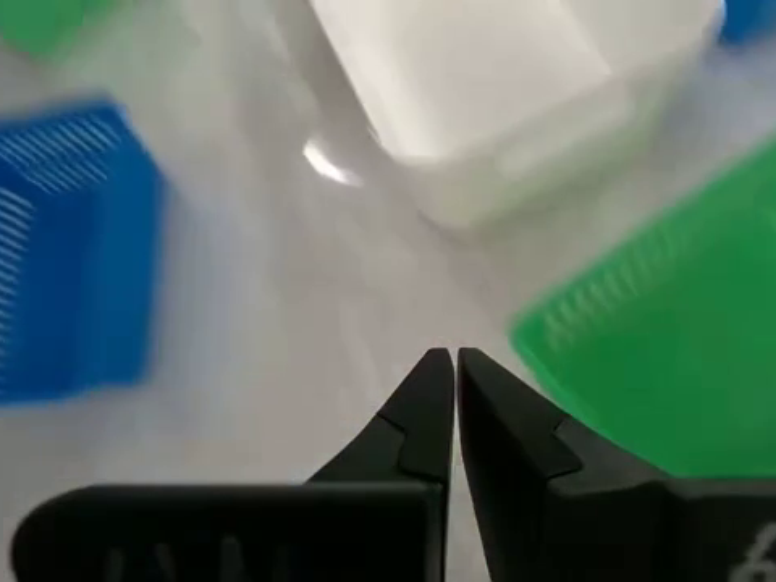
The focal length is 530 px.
Operator: How far are the gripper fingertips from the blue basket located at <26, 290> in centimeters? Answer in JSON.
Robot: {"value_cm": 30.6}
